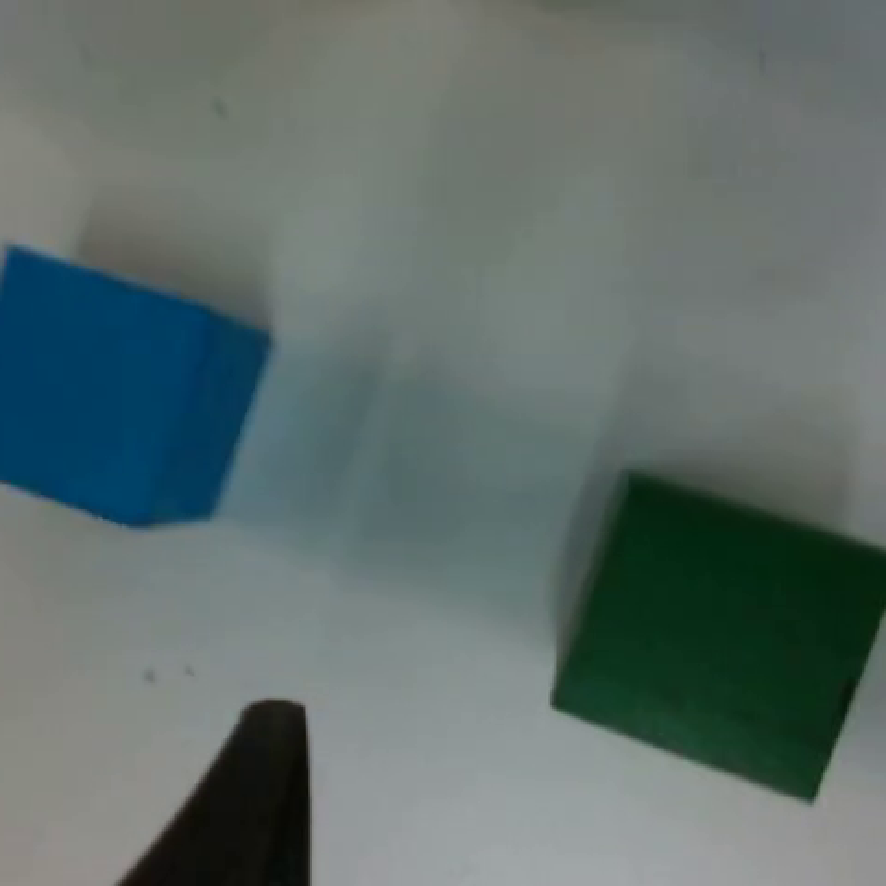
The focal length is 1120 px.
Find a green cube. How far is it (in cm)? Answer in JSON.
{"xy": [730, 622], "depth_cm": 20.5}
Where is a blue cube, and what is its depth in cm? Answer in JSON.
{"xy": [106, 392], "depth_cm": 23.0}
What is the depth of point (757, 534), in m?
0.205
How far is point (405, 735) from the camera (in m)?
0.264
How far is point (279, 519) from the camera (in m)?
0.272
